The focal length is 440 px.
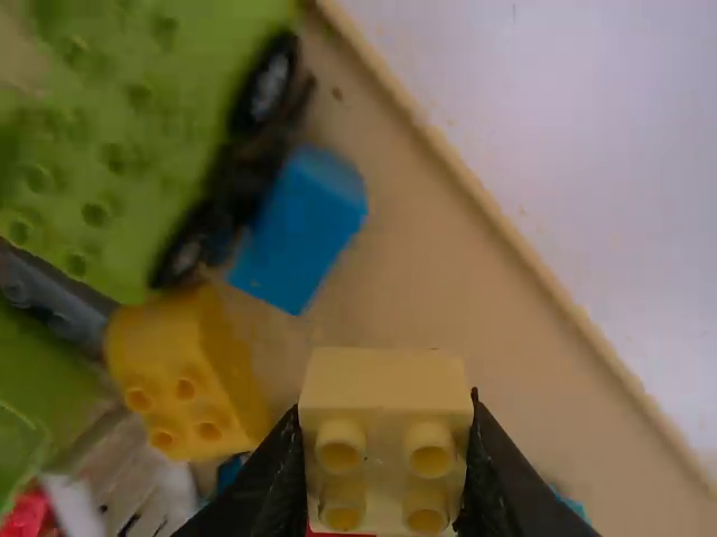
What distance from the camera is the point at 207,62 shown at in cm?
9.2

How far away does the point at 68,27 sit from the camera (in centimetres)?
9.5

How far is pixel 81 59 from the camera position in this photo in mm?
97

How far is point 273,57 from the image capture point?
9.6 centimetres

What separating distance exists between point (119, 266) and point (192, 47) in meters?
0.057

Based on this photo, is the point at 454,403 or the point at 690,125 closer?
the point at 454,403

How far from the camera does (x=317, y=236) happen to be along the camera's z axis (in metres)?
0.097

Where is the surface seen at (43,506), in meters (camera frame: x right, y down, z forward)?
(-0.121, 0.087, 0.162)

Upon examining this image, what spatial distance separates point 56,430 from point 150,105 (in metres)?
0.085

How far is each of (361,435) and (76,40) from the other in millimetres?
104

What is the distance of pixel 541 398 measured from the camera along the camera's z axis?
5.67 inches

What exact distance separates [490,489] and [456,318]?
74mm

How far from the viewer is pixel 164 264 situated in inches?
4.42

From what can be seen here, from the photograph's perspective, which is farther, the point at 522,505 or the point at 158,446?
the point at 158,446

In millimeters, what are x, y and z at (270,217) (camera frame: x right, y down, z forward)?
(-21, -12, 96)

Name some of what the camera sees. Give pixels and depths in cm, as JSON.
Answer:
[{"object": "pale yellow block", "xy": [387, 386], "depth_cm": 8.6}]

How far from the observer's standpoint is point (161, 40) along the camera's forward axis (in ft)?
0.305

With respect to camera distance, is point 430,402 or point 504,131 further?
point 504,131
